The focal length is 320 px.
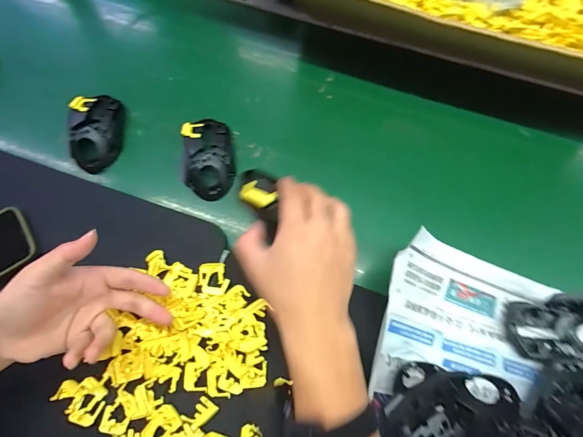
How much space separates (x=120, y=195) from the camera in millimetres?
416

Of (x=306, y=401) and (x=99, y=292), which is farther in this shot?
(x=99, y=292)

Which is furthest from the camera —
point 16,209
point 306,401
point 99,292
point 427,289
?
point 16,209

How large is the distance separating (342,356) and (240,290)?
0.16 metres

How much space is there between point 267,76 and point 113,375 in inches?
17.60

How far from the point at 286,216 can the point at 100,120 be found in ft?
1.06

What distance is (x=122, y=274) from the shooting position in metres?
0.31

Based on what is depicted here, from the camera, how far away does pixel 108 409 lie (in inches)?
13.40

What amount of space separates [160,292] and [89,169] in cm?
22.8

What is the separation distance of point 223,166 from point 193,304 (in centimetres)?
17.6

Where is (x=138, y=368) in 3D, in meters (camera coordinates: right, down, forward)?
(-0.166, 0.163, 0.348)

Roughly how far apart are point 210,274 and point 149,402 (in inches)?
5.73

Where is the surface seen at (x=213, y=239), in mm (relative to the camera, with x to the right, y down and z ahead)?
(-96, 26, 399)

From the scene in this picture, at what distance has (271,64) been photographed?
1.680 ft

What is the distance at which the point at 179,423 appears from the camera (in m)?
0.34

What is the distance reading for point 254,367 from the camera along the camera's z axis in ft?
1.15

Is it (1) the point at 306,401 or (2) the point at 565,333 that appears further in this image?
(2) the point at 565,333

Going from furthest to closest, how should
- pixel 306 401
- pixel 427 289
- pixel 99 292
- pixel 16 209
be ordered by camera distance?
1. pixel 16 209
2. pixel 427 289
3. pixel 99 292
4. pixel 306 401

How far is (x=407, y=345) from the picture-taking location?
0.35 m

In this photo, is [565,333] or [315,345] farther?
[565,333]

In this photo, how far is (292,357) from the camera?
24.5 centimetres

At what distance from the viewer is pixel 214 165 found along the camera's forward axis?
1.347ft

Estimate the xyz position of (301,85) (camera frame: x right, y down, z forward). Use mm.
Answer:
(15, -206, 496)
